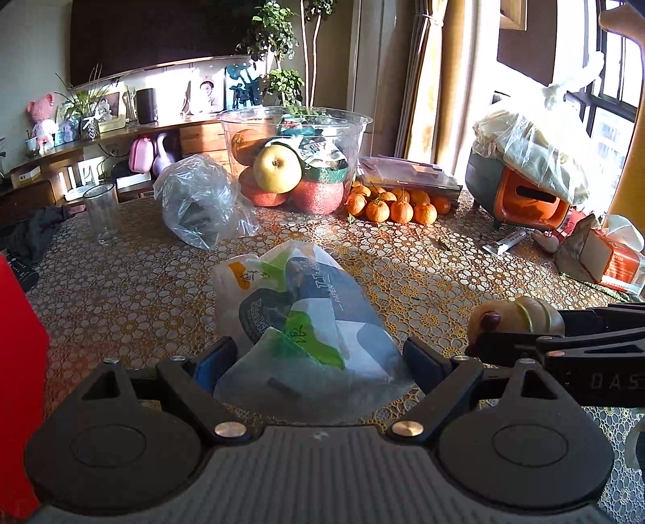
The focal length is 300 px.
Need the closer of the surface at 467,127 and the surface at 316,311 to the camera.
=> The surface at 316,311 is the nearer one.
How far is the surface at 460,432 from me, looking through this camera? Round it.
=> It's about 0.05m away.
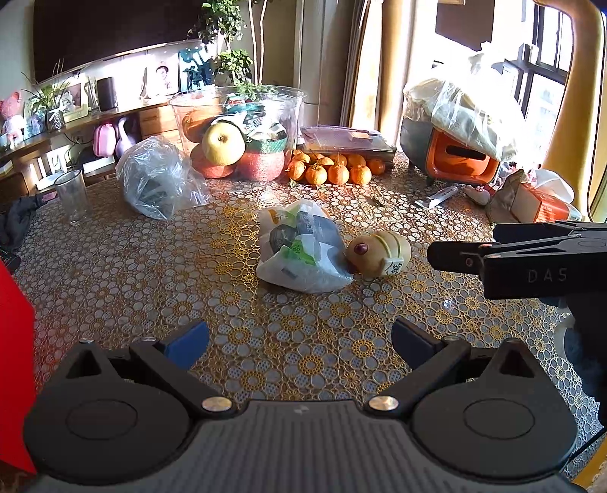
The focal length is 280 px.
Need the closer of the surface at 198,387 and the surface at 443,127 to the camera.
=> The surface at 198,387 is the nearer one.
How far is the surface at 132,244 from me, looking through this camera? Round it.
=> It's about 0.32m away.
